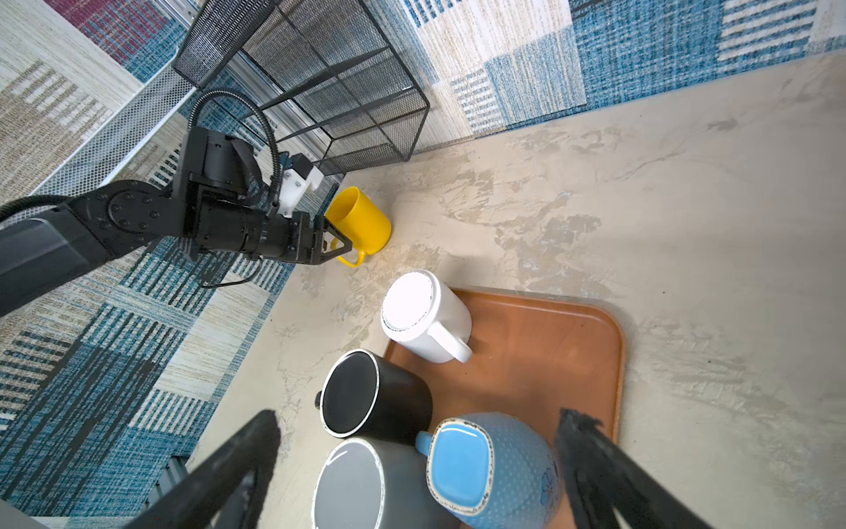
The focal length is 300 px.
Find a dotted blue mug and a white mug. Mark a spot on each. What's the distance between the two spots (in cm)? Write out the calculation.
Dotted blue mug: at (462, 463), depth ≈ 20.0 cm
White mug: at (411, 297), depth ≈ 33.2 cm
Offset across the image ≈ 9.6 cm
Depth offset = 33.2 - 20.0 = 13.2 cm
Distance = √(offset across the image² + depth offset²) = √(9.6² + 13.2²) = 16.3 cm
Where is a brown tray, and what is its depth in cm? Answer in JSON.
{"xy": [549, 329], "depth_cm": 31.2}
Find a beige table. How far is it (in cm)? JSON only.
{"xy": [640, 183], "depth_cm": 33.6}
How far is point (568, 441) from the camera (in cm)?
8.8
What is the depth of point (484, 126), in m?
0.560
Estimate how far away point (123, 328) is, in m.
0.559
